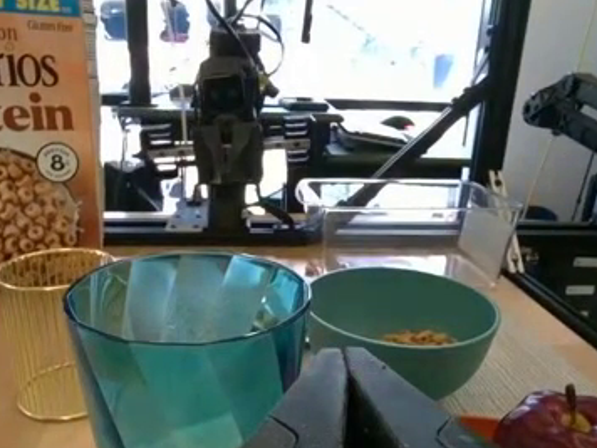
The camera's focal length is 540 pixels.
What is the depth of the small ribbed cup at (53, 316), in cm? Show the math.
Real size ≈ 12.5 cm
Edge pixels: (53, 250), (53, 420)
Apparent size = 420 - 250 = 170 px
Depth = focal length * real size / apparent size = 540 * 12.5 / 170 = 39.7 cm
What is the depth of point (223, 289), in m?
0.230
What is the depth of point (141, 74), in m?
1.105
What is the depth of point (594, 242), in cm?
83.7
